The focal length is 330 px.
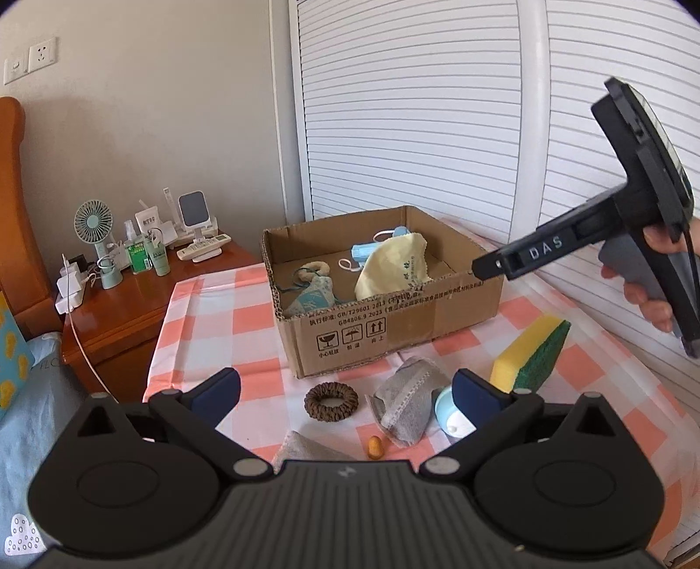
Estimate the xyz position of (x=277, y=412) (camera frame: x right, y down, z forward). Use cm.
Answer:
(-6.6, 11.1, 28.8)

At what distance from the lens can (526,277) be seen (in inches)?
17.85

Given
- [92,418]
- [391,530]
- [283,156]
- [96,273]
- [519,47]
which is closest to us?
[391,530]

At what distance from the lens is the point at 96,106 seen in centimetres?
56.9

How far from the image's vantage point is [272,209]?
3.541 ft

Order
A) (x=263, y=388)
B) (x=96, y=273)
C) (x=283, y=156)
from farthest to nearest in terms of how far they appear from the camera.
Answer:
1. (x=283, y=156)
2. (x=96, y=273)
3. (x=263, y=388)

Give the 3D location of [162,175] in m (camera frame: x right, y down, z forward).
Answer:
(-0.535, -0.341, 0.794)

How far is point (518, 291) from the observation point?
422 millimetres

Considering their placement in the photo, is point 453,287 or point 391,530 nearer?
point 391,530

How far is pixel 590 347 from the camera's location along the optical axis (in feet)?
1.022

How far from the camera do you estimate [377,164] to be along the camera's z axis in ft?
2.545

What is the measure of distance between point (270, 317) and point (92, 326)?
419 mm

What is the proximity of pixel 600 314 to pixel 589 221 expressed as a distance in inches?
16.25

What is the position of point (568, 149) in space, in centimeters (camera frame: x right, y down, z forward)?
(33.8, -21.9, 37.9)

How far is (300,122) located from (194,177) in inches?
14.98

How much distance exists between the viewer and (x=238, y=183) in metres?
0.960

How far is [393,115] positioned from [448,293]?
0.534m

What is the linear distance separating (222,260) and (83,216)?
0.366 meters

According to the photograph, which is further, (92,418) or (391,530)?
(92,418)

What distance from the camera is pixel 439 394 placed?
0.263 m

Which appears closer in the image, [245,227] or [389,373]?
[389,373]

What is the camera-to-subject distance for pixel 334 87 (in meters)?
0.773

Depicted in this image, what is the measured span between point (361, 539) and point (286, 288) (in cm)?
40.8
